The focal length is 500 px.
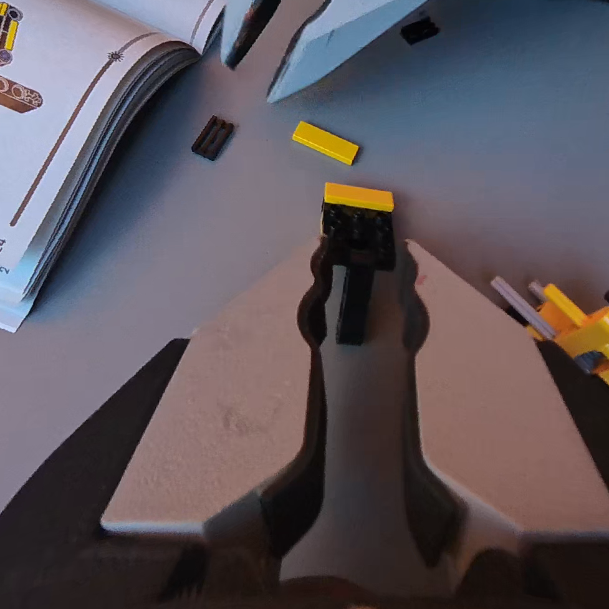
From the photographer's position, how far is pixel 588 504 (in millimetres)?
63

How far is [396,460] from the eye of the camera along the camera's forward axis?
0.510 ft

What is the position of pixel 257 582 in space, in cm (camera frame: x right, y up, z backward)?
(-0.5, -3.2, -6.0)

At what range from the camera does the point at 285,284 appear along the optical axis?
11.1 centimetres

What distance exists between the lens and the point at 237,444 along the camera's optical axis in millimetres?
77

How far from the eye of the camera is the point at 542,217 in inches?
7.53

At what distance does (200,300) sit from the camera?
0.165 meters

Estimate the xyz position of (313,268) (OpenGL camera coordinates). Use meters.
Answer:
(0.003, 0.008, -0.116)

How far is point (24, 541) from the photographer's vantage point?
0.068 m

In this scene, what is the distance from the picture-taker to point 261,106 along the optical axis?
0.630 feet

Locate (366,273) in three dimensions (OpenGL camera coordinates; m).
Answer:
(0.021, 0.010, -0.155)

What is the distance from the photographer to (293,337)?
0.096 metres
